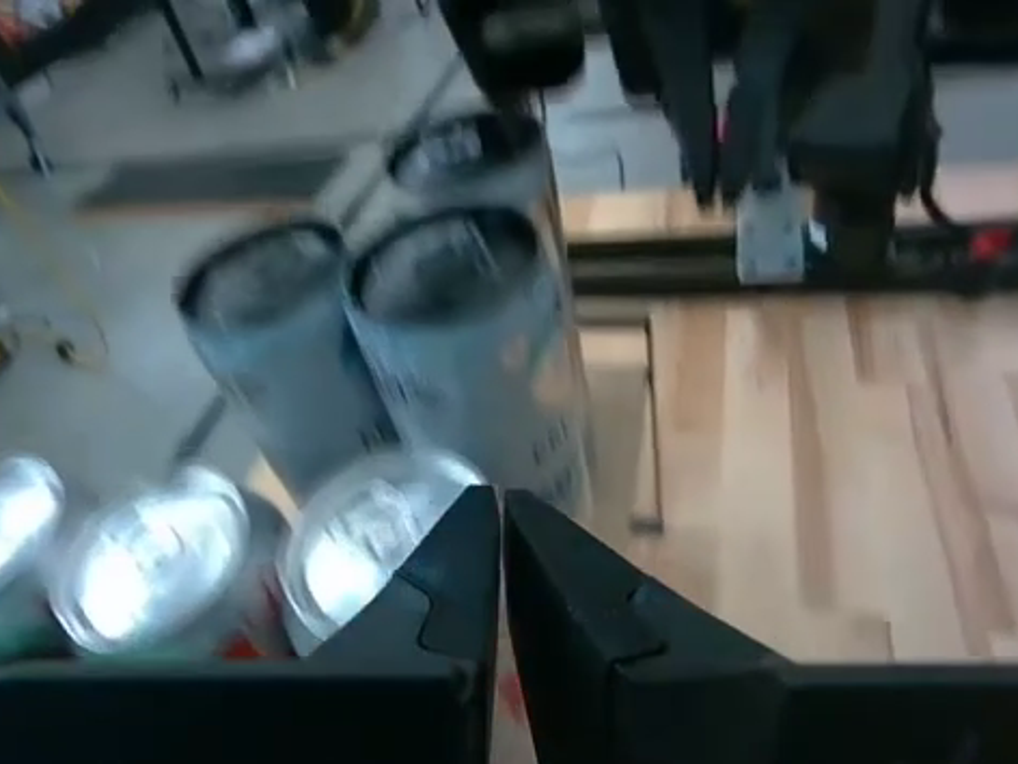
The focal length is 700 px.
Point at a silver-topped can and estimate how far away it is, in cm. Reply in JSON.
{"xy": [456, 298], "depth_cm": 17.2}
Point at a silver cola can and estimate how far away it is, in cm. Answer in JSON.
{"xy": [259, 301], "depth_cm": 19.6}
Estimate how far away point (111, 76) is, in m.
4.589
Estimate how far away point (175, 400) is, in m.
2.065
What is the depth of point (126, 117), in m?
4.015
